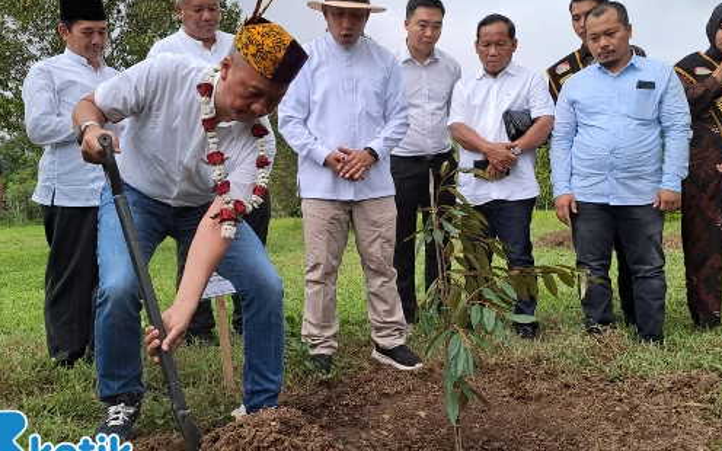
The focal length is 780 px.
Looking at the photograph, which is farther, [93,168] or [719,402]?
[93,168]

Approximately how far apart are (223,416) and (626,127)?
2.80 meters

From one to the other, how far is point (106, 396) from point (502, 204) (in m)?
2.75

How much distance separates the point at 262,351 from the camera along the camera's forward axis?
3.27 meters

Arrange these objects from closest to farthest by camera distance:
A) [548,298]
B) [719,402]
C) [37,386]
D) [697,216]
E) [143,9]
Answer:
[719,402] → [37,386] → [697,216] → [548,298] → [143,9]

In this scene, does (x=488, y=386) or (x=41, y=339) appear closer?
(x=488, y=386)

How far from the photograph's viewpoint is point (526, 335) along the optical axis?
16.0 feet

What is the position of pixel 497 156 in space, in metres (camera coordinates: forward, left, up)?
(4.89, -0.85, 0.43)

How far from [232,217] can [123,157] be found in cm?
68

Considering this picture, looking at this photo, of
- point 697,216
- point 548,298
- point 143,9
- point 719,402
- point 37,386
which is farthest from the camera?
point 143,9

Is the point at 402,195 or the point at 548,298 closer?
the point at 402,195

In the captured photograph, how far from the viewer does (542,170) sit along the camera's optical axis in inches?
788

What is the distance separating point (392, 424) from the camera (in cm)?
356

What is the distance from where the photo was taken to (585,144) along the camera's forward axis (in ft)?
15.4

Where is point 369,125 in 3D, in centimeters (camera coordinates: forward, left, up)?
(442, -5, 56)

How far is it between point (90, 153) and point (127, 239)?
1.11ft

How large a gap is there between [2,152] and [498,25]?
28858 mm

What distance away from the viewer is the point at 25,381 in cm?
413

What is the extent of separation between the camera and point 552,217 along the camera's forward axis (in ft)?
58.8

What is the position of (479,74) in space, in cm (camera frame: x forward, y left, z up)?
(519, -78, 99)

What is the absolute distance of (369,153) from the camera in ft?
13.9

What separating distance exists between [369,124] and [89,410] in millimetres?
2091

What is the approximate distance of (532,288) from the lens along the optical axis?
8.11 feet
